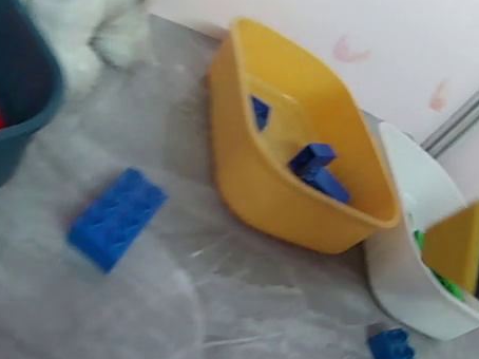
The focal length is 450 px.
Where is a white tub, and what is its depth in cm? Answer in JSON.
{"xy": [415, 291], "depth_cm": 34.5}
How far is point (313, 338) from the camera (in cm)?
30.8
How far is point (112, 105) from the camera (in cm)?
32.9
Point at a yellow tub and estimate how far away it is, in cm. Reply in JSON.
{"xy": [246, 154], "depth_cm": 30.2}
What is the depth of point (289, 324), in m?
0.303
